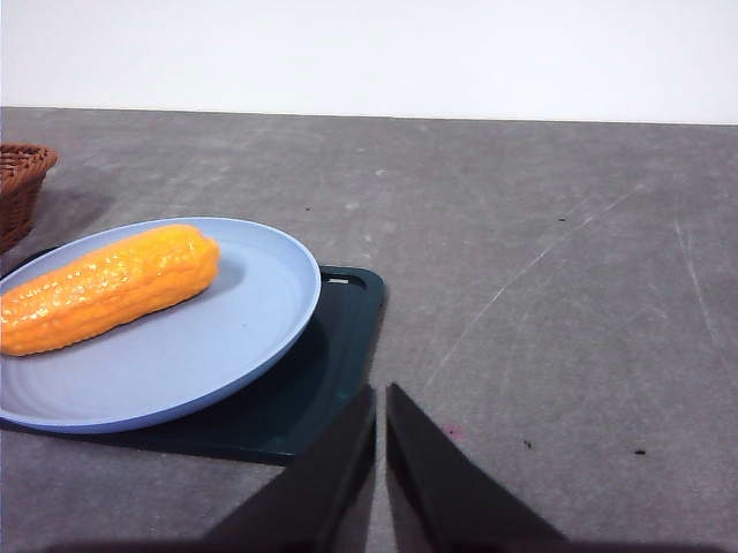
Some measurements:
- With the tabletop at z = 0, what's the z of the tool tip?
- The tips are 119 mm up.
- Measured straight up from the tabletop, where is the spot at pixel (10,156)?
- Its height is 55 mm.
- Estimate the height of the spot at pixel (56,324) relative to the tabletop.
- Its height is 33 mm.
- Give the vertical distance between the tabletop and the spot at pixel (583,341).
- It's 0 mm up.
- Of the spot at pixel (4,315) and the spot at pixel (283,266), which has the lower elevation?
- The spot at pixel (283,266) is lower.
